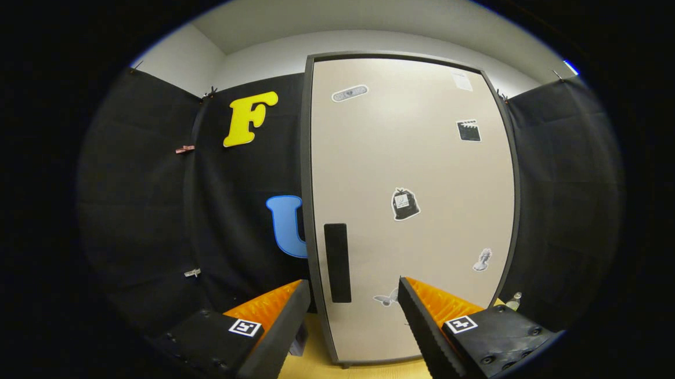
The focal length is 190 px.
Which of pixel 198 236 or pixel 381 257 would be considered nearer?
pixel 381 257

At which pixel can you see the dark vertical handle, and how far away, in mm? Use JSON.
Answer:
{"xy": [337, 262], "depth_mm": 265}

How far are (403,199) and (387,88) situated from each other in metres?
0.211

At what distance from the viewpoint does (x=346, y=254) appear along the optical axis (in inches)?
10.38

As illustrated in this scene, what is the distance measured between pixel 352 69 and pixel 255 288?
38.93 inches

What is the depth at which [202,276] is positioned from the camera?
71.0 cm

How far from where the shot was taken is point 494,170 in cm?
23.6

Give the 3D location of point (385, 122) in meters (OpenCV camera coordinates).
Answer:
(0.069, -0.118, 0.265)

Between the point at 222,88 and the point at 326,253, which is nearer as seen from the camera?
the point at 326,253

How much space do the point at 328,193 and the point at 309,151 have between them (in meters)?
0.079

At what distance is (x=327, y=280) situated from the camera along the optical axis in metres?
0.266

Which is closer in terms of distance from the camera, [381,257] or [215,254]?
[381,257]

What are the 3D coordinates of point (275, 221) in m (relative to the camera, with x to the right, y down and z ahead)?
(-0.263, 0.148, 0.761)

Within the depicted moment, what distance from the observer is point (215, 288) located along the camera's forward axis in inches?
27.88

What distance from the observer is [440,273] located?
245 millimetres

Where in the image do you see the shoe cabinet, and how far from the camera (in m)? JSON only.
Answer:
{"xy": [412, 207], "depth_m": 0.255}

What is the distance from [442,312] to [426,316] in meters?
0.011

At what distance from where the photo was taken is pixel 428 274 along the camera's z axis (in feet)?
0.812

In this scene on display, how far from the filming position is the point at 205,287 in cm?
70.2
